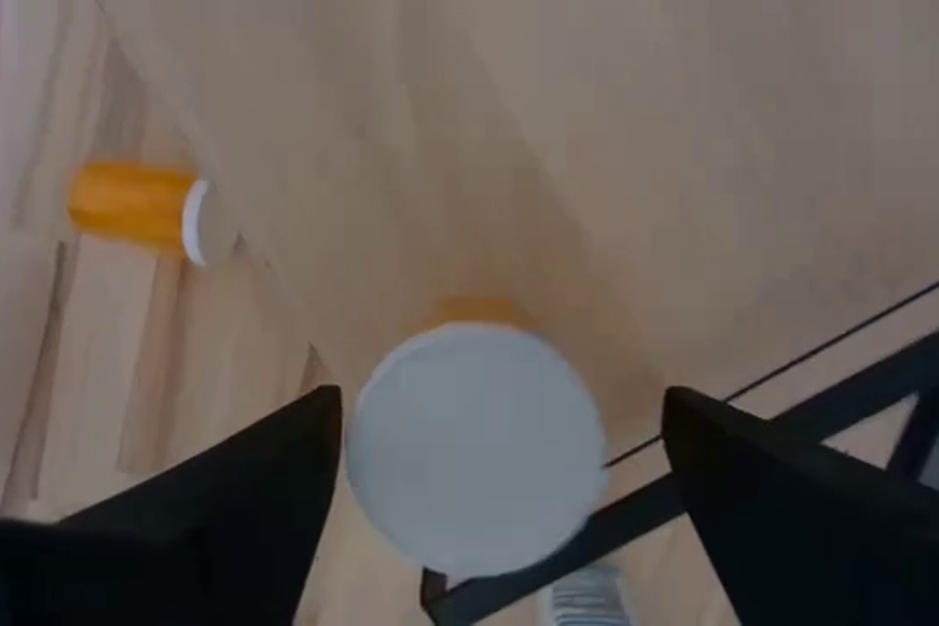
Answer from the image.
- the white cap at [477, 440] separation from fingertips: 0.014 m
